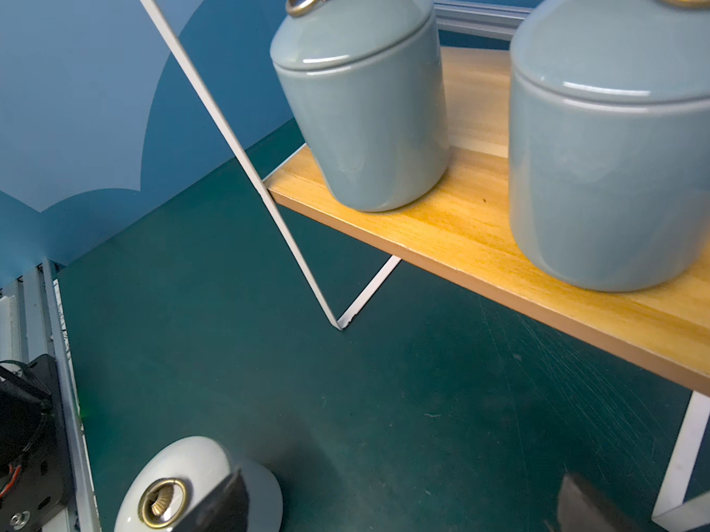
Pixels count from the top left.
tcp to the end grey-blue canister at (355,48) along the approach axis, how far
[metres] 0.107 metres
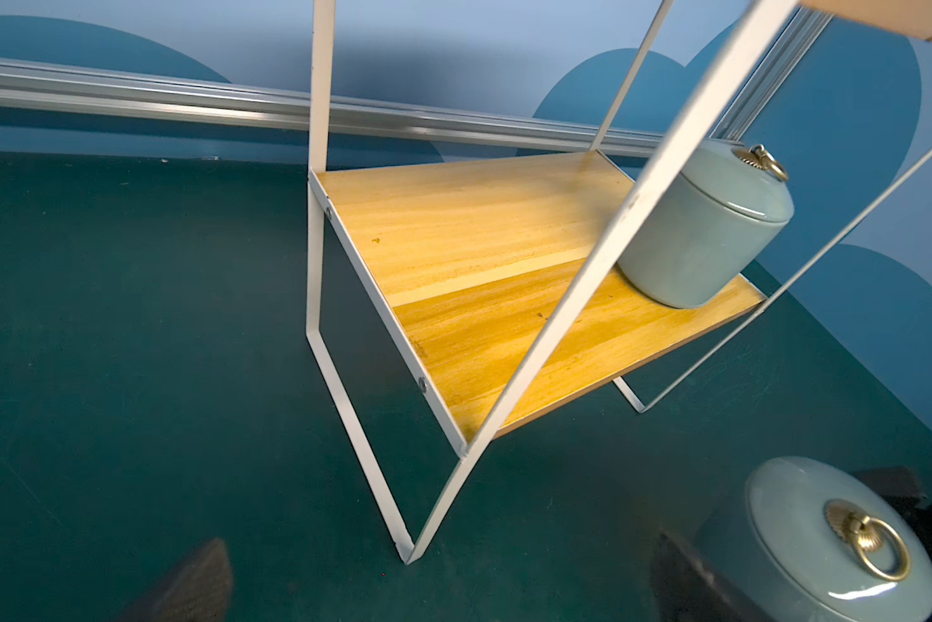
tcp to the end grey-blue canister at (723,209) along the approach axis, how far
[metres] 0.161 metres
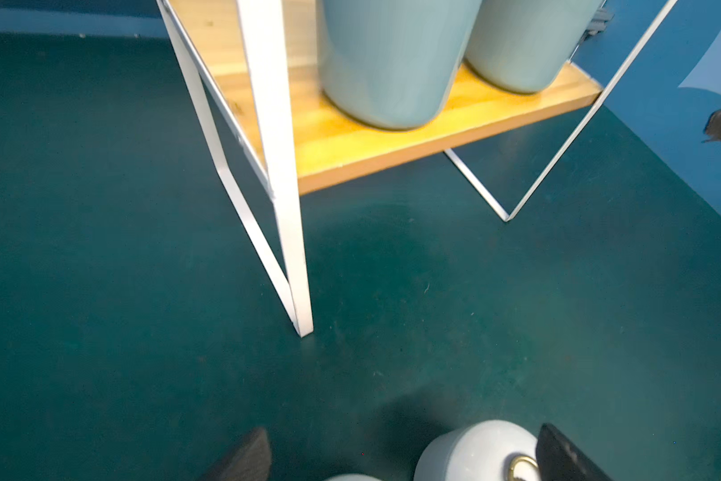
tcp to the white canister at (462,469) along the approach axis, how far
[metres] 0.034 metres
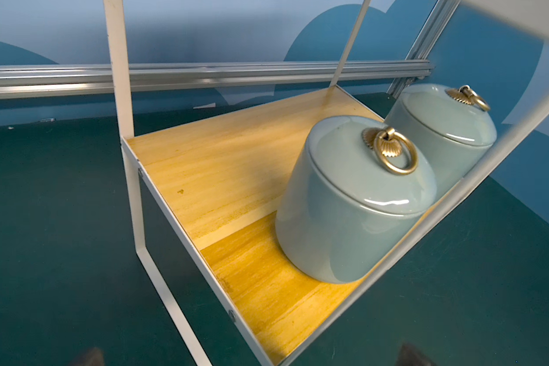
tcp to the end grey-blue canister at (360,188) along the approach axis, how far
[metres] 0.064 metres
